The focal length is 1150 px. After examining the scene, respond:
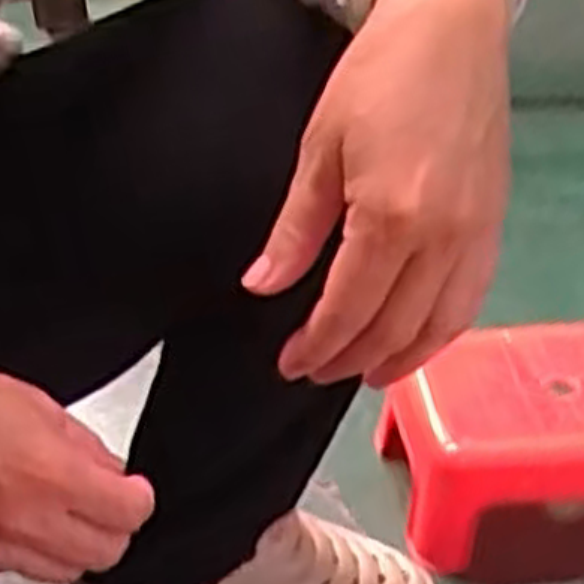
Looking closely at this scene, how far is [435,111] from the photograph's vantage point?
37.3 centimetres

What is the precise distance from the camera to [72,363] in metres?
0.65

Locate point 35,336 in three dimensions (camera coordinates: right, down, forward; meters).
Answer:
(-0.138, 0.024, 0.645)

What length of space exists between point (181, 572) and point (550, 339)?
1.162 ft

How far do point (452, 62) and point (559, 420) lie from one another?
499 mm

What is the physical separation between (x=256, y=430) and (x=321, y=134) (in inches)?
12.15

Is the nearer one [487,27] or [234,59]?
[487,27]

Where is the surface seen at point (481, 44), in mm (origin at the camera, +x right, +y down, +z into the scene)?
(65, -84, 387)

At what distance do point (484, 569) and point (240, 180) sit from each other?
421mm

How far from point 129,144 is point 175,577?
0.30 meters

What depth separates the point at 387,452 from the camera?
35.42 inches

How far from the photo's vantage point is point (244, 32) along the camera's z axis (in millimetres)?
513

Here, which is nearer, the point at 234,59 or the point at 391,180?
the point at 391,180

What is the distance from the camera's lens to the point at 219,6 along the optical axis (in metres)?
0.52

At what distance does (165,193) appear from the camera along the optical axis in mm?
587

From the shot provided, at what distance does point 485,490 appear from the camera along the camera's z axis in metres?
0.80

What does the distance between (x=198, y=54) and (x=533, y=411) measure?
1.379ft

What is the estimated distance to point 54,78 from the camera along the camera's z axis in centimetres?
57.3

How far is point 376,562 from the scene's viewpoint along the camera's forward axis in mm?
767

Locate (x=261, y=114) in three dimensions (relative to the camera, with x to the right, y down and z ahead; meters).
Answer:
(-0.014, -0.083, 0.546)
